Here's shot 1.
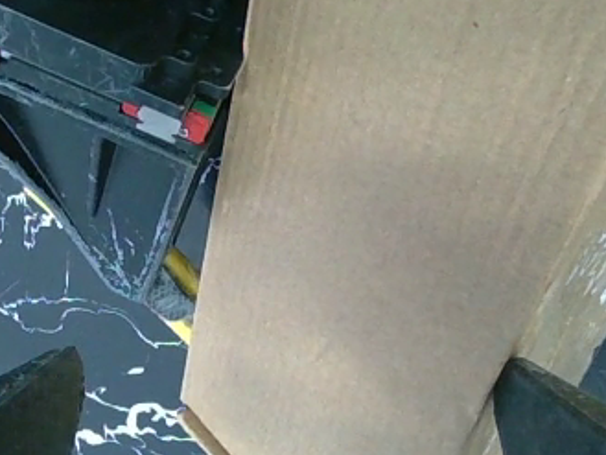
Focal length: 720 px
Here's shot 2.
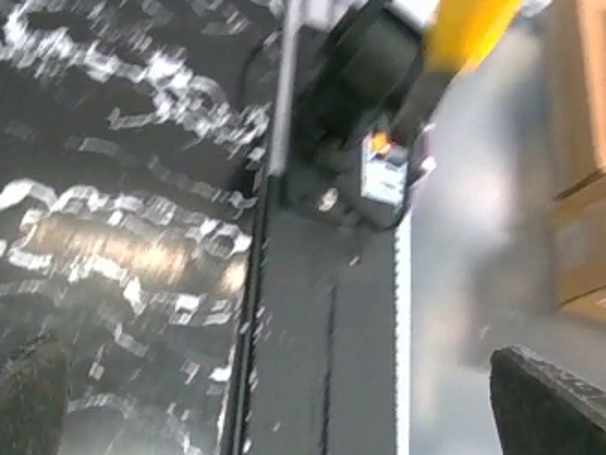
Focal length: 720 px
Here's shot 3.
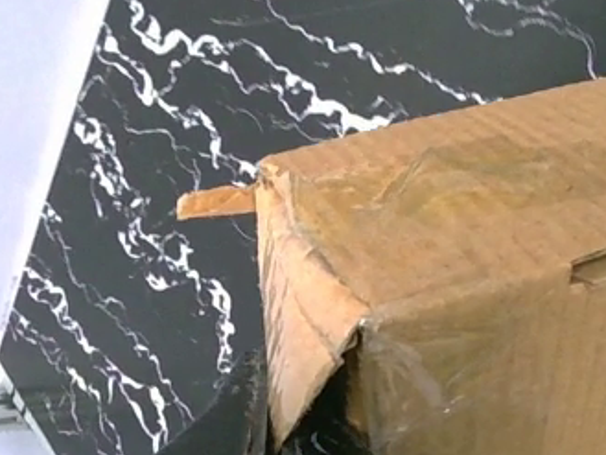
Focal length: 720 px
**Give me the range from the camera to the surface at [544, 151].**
120 mm

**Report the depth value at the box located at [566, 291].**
97 mm

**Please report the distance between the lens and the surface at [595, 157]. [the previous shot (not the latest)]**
686 mm

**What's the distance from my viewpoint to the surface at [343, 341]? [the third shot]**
91 mm

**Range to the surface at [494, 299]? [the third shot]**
94 mm

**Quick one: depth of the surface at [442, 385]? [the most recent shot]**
96 mm

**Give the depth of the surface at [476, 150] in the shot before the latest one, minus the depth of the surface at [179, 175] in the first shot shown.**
537 mm

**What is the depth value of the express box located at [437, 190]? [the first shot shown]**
141 mm

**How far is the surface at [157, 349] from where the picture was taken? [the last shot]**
545 mm

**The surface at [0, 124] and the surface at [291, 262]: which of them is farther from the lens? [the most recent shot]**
The surface at [0, 124]

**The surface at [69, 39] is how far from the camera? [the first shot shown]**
145 mm

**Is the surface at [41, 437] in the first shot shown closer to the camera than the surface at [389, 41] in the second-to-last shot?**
Yes

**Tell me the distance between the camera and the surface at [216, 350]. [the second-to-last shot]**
505 mm

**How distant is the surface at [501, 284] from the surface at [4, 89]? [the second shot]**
442 mm

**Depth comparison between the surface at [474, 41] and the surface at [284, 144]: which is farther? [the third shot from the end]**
The surface at [284, 144]

